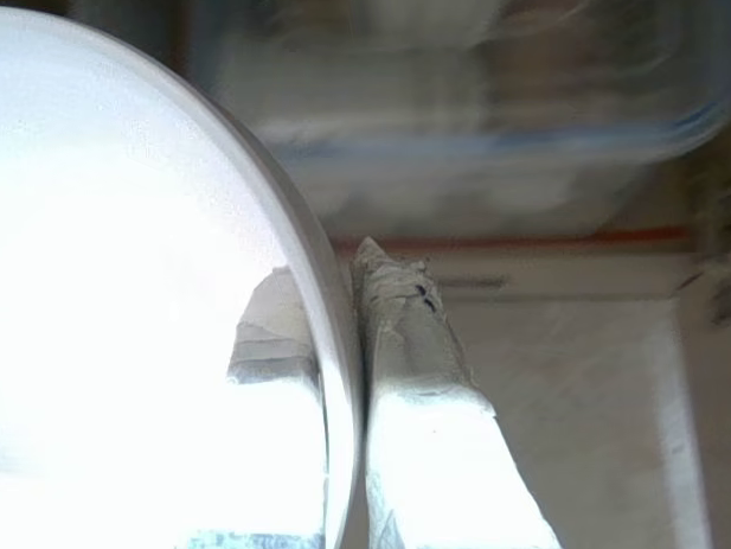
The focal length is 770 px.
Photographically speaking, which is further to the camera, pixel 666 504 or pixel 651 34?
pixel 666 504

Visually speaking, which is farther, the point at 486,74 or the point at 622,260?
the point at 622,260

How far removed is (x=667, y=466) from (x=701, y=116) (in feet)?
1.17

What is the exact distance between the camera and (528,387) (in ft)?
2.27

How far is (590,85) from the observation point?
449 millimetres

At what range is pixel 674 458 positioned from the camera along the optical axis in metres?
0.66

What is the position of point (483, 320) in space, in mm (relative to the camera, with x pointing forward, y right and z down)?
(712, 105, 43)

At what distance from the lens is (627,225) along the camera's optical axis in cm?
58.9

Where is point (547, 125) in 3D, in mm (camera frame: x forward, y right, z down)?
(444, 99, -82)

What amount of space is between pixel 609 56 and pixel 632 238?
0.578 feet

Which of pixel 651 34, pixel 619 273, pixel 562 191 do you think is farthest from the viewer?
pixel 619 273

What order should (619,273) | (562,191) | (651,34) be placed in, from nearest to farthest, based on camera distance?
(651,34) < (562,191) < (619,273)

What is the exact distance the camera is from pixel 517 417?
68.3cm

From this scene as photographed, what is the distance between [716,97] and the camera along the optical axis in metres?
0.41

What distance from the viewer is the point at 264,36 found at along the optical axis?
46.9cm

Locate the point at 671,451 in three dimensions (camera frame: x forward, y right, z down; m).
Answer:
(0.664, 0.254, 0.149)

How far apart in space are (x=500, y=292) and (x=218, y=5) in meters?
0.33

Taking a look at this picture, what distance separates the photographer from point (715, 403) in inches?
22.27

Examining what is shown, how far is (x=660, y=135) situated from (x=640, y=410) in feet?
1.08

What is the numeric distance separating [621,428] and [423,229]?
0.25 meters

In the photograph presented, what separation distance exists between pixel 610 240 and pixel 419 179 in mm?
172

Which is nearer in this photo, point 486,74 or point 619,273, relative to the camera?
point 486,74

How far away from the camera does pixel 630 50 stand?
1.491ft
